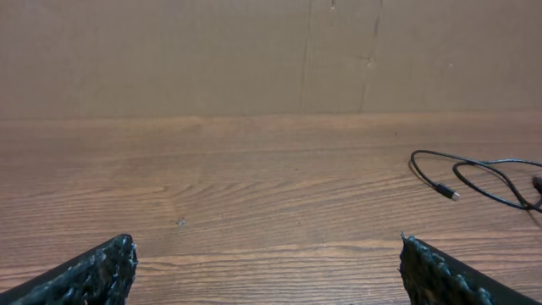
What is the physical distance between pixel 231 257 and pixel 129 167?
24.4cm

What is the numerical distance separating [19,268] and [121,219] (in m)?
0.097

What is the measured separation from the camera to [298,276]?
27.4cm

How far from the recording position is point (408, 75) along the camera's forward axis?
0.624 metres

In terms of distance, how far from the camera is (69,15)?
0.490m

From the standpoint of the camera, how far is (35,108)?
559 millimetres

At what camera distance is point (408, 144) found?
0.520m

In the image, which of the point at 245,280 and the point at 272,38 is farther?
the point at 272,38

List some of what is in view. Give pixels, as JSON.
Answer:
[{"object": "cables", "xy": [474, 176]}]

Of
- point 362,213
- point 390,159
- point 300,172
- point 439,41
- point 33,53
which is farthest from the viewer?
point 439,41

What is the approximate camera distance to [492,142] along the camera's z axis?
53.7 centimetres

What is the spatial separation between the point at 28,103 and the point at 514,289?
819mm

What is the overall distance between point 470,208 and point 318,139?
26.1 centimetres

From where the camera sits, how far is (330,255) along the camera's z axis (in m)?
0.297

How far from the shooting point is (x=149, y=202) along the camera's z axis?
1.185ft

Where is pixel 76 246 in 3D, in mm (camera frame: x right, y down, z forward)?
(-213, 102, 296)

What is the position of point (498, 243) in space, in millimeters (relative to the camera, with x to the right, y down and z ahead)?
(264, 106, 317)

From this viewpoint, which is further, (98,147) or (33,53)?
(33,53)
